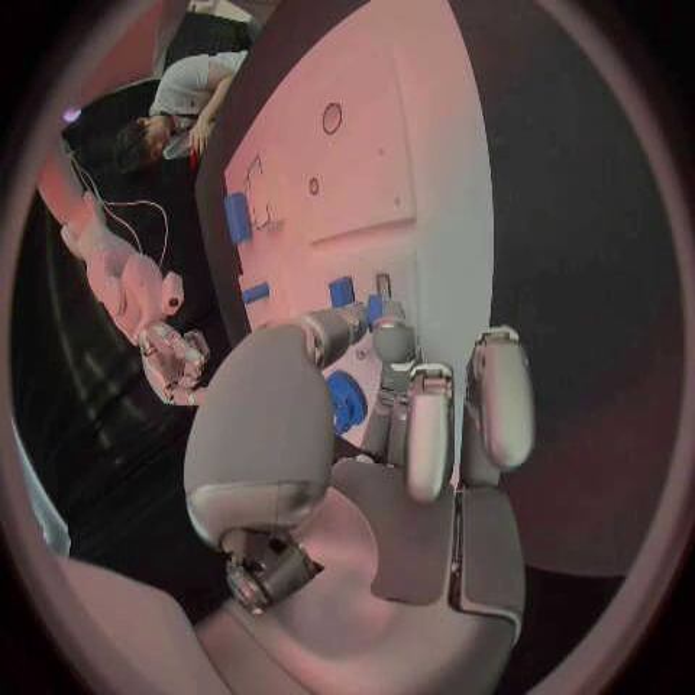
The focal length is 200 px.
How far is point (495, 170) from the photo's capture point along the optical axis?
0.076 meters

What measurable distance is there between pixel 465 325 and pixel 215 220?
1.696 feet

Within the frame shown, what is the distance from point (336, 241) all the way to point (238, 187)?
8.84 inches

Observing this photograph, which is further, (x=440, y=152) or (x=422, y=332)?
(x=422, y=332)

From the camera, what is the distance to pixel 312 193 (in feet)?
0.511

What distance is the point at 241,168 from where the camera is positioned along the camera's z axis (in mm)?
226

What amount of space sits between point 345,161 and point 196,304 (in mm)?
639

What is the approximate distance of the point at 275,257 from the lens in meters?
0.229

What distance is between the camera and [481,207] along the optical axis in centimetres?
8.9

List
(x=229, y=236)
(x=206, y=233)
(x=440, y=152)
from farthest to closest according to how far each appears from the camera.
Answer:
(x=206, y=233) → (x=229, y=236) → (x=440, y=152)

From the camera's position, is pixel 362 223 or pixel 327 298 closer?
pixel 362 223

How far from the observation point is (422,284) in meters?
0.130

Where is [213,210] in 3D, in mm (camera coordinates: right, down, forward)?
(-319, -260, 356)

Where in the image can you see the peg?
(374,307)

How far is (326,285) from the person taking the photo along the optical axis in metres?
0.187

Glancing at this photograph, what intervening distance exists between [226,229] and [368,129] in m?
0.354

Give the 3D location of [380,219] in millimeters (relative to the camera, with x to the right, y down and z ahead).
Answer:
(22, -73, 126)

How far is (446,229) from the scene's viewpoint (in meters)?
0.106
